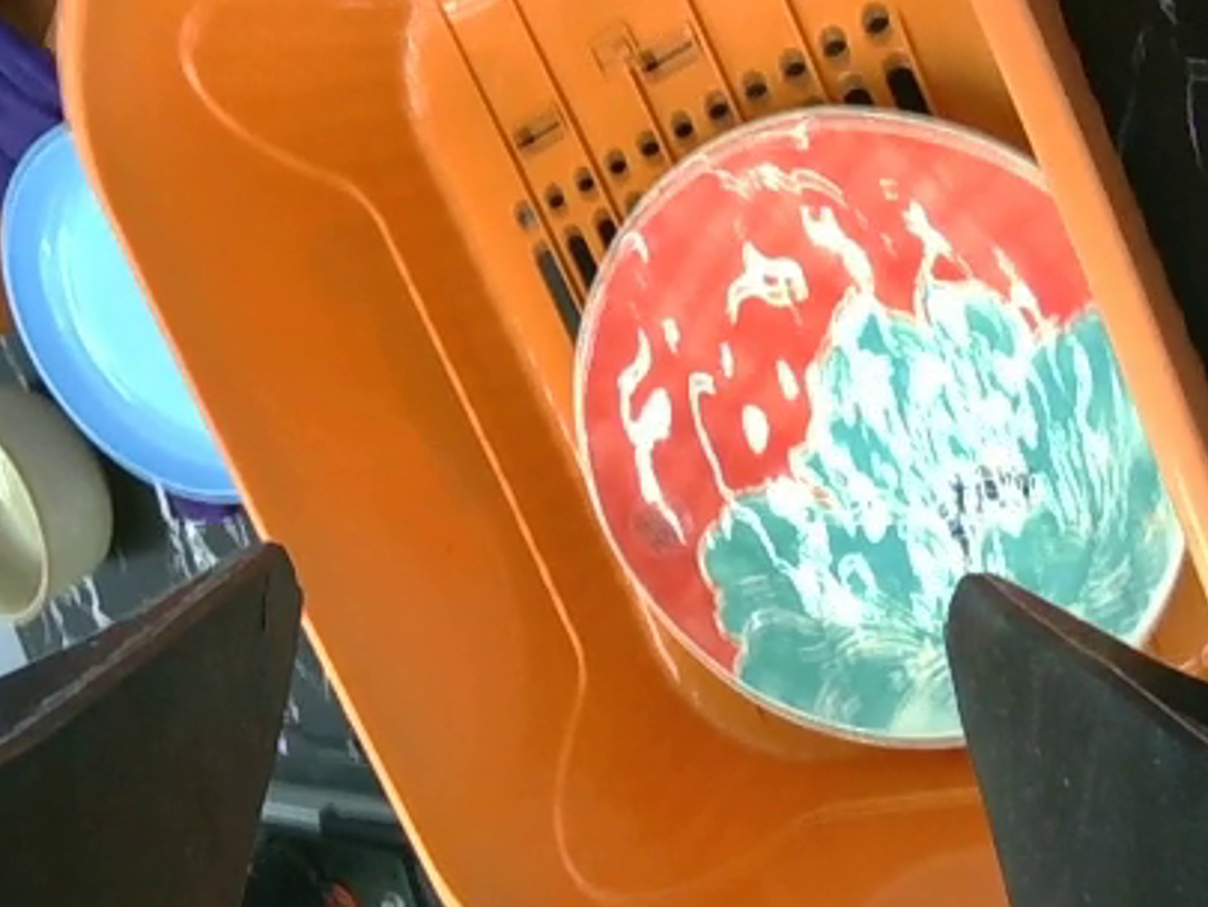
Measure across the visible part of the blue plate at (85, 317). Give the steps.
True span: about 17.5 cm
Opposite edges: (15, 171), (164, 487)
Span in pixels = sqrt((164 - 15)^2 + (487 - 171)^2) = 349 px
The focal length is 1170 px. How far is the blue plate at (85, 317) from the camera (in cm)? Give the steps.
Depth = focal length * true span / span in pixels = 1170 * 17.5 / 349 = 58.7 cm
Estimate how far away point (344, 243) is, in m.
0.45
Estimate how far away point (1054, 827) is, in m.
0.11
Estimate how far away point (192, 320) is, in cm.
38.5
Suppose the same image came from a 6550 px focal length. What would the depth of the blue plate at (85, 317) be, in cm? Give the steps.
Depth = focal length * true span / span in pixels = 6550 * 17.5 / 349 = 328.4 cm
